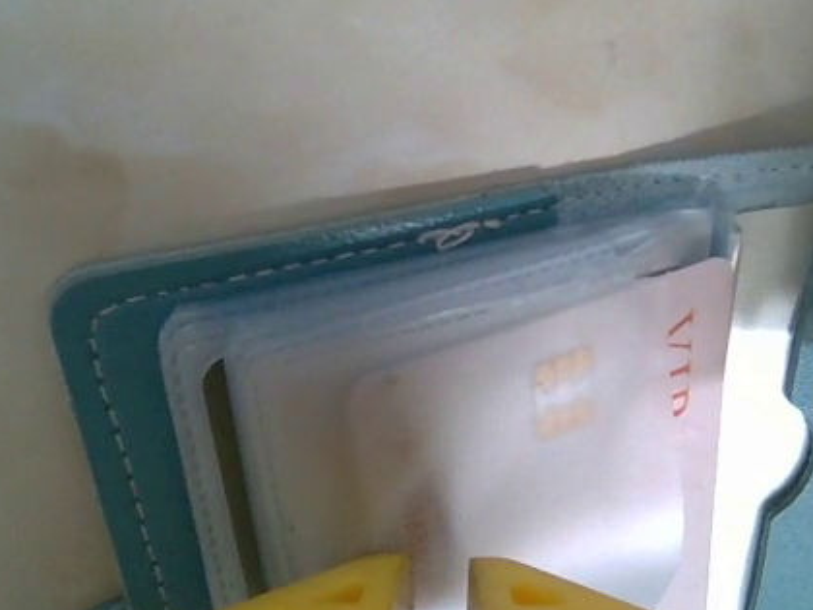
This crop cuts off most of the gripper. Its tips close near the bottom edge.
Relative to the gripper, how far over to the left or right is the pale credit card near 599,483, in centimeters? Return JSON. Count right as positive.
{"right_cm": 2.1}
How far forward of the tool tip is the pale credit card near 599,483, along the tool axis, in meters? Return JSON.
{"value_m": 0.011}
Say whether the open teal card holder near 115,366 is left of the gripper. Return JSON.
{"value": true}
